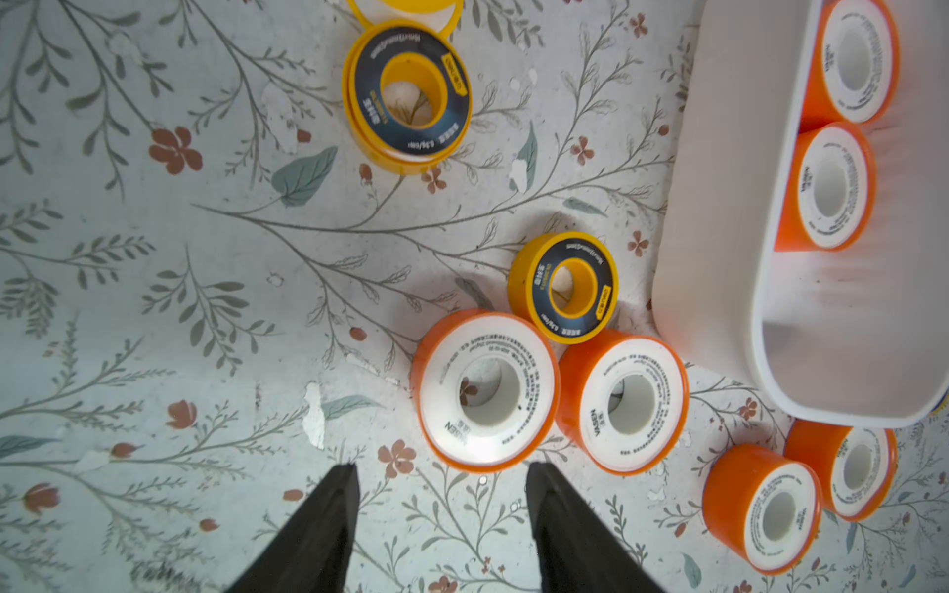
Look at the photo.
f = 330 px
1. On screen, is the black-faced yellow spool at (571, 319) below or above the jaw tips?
Above
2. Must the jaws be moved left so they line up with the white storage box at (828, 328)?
No
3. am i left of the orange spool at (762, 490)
Yes
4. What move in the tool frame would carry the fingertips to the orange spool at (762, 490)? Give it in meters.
0.197 to the right / 0.110 down / 0.072 forward
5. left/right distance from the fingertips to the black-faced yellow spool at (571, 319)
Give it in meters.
0.063 to the right
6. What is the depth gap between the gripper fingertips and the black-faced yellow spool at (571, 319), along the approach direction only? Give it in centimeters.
8.7
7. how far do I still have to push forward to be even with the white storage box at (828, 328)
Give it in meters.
0.132
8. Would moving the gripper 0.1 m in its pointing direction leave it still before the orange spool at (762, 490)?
No
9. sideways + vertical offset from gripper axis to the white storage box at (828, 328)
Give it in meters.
0.261 to the right / 0.035 down
